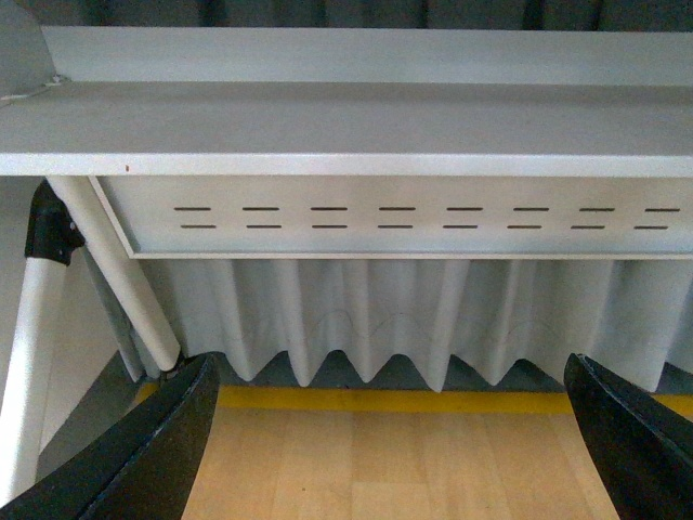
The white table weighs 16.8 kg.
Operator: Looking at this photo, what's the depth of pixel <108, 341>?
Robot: around 72.5 centimeters
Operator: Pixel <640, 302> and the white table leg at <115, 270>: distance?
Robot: around 79.5 centimeters
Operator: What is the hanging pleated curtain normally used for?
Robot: It is normally used to cover or screen off what is behind it.
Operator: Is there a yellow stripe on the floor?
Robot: Yes, a yellow stripe runs across the floor.
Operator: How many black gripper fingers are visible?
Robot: Two fingers.
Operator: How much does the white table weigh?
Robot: The white table weighs 16.8 kg.
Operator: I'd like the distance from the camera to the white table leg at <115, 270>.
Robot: around 58.7 centimeters
